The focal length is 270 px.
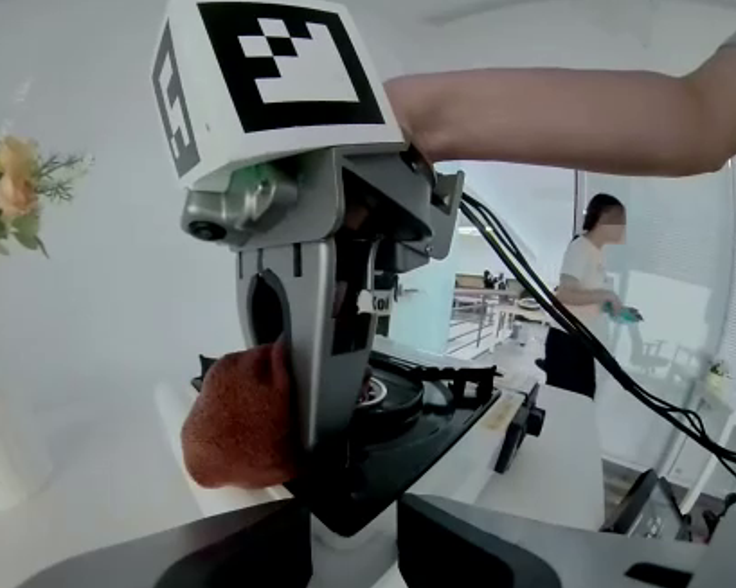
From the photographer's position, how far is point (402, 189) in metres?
0.12

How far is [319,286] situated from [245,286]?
0.199 feet

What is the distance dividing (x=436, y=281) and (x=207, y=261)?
1545 millimetres

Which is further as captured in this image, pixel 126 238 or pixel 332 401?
pixel 126 238

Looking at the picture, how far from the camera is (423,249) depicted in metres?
0.16

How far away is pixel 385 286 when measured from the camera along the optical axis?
56.9cm

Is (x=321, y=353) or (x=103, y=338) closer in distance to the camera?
(x=321, y=353)

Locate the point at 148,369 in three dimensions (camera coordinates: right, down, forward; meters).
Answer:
(-0.714, 0.209, 0.704)

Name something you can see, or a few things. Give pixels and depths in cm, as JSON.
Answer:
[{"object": "cloth", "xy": [238, 421], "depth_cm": 10.8}]

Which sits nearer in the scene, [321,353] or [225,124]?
[225,124]

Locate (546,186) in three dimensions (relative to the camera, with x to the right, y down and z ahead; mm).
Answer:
(1599, -1048, 2285)

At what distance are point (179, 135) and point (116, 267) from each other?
33.28 inches

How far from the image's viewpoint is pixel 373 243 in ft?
0.44

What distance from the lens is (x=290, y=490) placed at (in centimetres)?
10.8

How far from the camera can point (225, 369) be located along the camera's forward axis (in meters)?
0.12

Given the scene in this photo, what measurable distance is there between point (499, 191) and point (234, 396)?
3145mm

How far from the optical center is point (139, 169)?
678 mm

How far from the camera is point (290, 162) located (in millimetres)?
116
